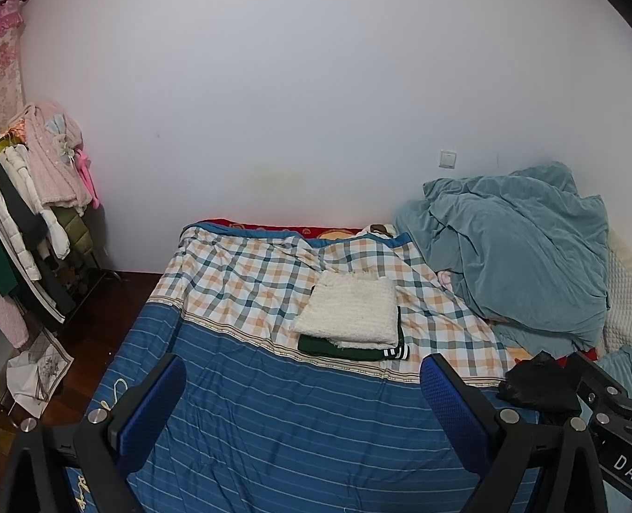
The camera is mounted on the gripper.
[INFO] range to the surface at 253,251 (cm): 131
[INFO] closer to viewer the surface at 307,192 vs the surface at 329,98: surface at 329,98
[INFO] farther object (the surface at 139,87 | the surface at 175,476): surface at 139,87
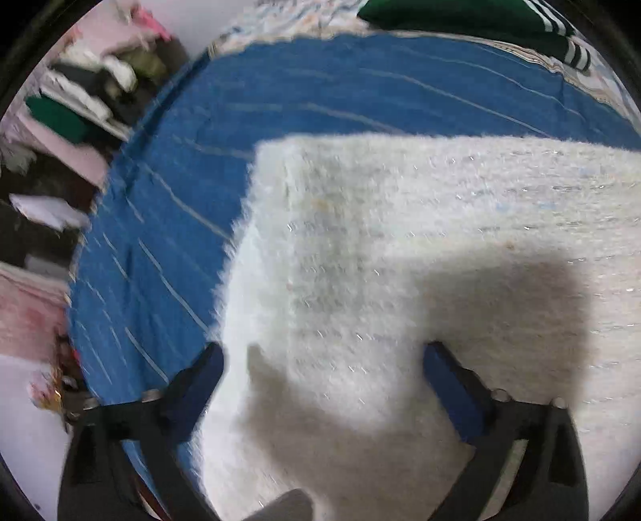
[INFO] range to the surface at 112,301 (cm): 27
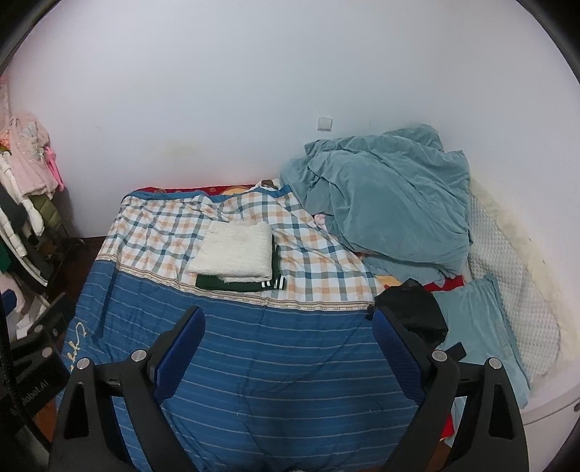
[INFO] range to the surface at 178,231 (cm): 106
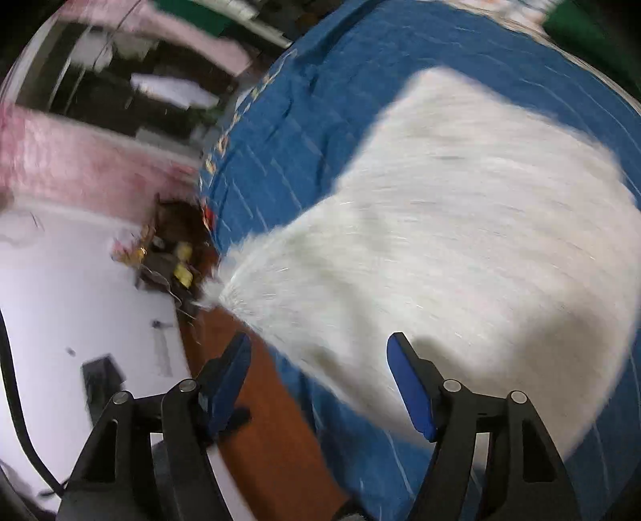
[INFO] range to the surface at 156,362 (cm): 122
